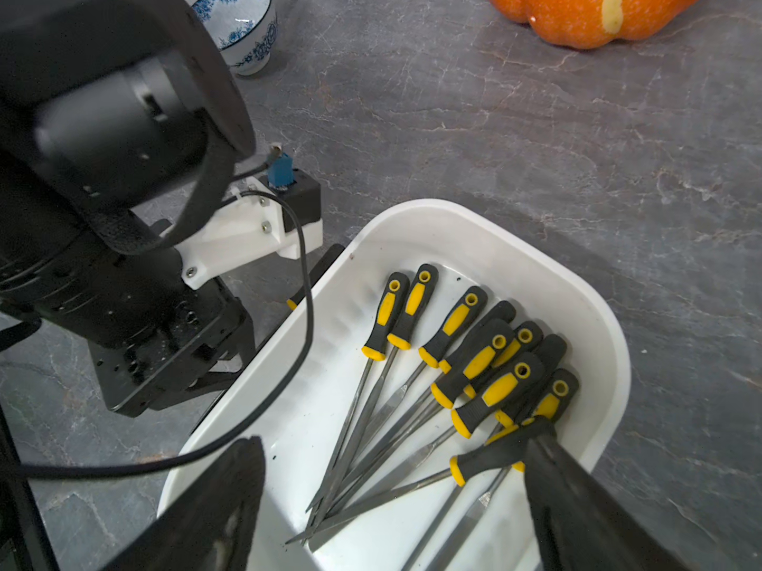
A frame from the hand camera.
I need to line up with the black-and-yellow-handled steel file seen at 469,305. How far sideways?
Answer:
Something like 5.0 cm right.
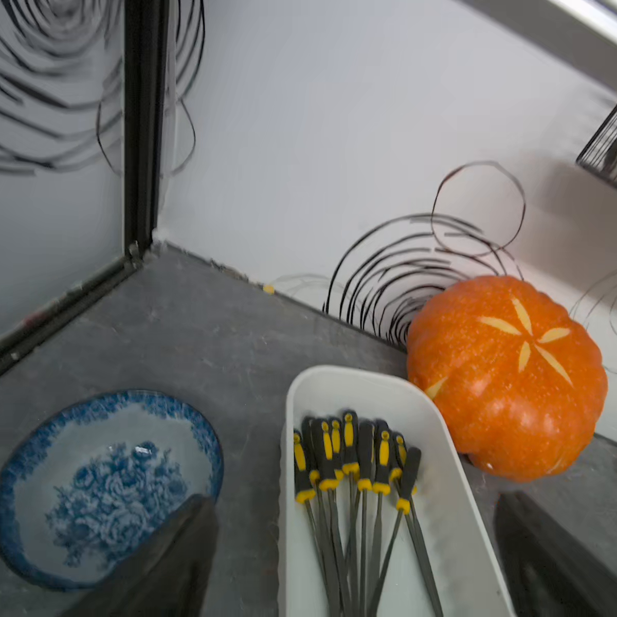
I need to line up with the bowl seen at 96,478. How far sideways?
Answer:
Something like 18.2 cm left.
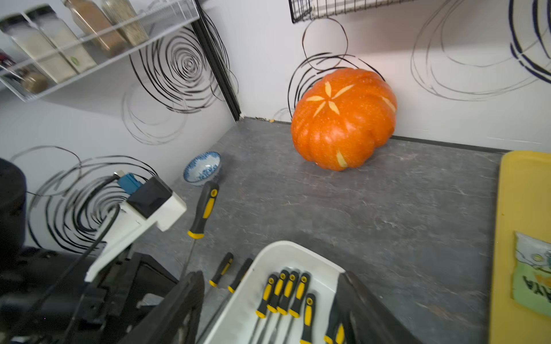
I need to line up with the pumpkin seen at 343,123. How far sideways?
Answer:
Something like 13.9 cm right.
